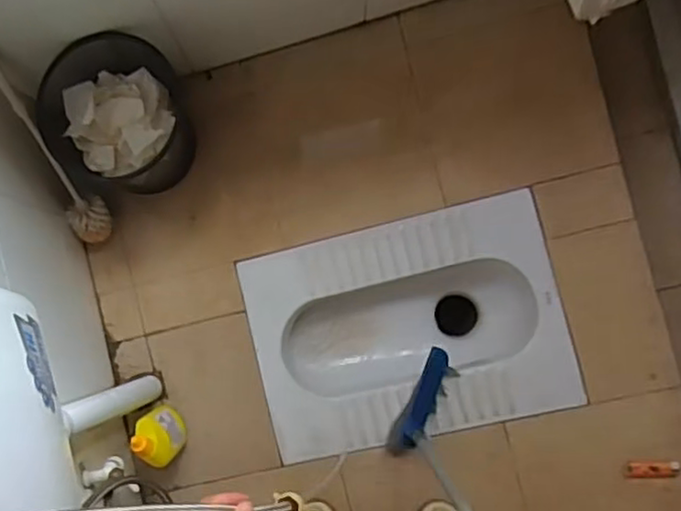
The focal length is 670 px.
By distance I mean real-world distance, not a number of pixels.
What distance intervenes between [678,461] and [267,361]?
2.245ft

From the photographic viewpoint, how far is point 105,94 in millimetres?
1029

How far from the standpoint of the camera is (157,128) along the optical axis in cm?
106.5

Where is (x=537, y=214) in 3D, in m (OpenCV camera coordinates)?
(0.321, -0.066, 1.227)

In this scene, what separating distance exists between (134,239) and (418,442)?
610mm

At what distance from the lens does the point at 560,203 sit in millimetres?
1221

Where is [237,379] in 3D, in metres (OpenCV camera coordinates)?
(-0.188, 0.224, 1.185)

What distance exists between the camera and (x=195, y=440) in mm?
1169

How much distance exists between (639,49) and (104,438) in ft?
3.738

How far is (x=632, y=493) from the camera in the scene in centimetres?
118.2

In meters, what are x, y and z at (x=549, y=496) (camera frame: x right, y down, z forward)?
(0.343, 0.411, 1.191)

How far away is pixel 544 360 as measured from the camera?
1.216 metres

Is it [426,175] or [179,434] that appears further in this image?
[426,175]

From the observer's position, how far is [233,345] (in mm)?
1194

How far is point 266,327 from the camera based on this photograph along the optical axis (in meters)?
1.197

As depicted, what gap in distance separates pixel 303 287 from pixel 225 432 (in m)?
0.297

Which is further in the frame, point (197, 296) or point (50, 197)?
point (197, 296)

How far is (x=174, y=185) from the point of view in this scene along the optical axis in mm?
1202

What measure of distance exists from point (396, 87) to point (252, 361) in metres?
0.544

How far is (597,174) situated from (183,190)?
0.700 m
